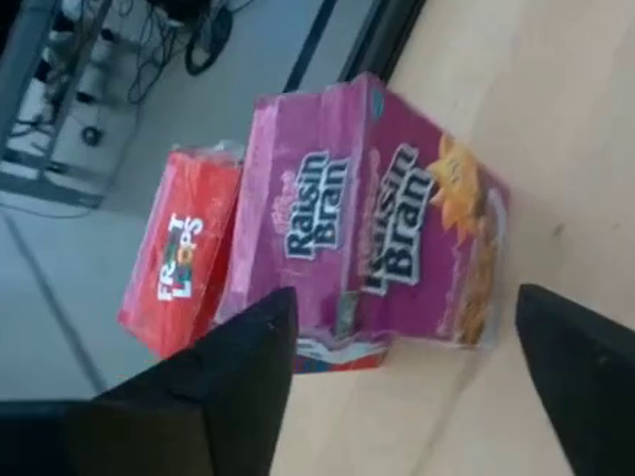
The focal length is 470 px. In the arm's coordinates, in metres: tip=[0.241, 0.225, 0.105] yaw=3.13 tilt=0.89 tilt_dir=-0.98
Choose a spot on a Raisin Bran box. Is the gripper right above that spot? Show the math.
Raisin Bran box: pixel (379, 222)
Going straight down, the gripper lands at: (538, 338)
Gap right in the picture ≈ -0.014 m
Gap up in the picture ≈ 0.026 m
Picture right, in the arm's axes = (cos(yaw), sin(yaw)) = (cos(3.13), sin(3.13)) = (-1.000, 0.012)
Picture up, in the arm's axes = (-sin(yaw), cos(yaw)) = (-0.012, -1.000)
Move = gap right * picture right + gap up * picture up = -0.014 * (-1.000, 0.012) + 0.026 * (-0.012, -1.000) = (0.014, -0.026) m
New position = tip + move = (0.241, 0.225) + (0.014, -0.026) = (0.255, 0.199) m
Length of the move = sqrt(0.014^2 + (-0.026)^2) = 0.030 m
Lined up (within 0.02 m)? 0.030 >= 0.02, so no
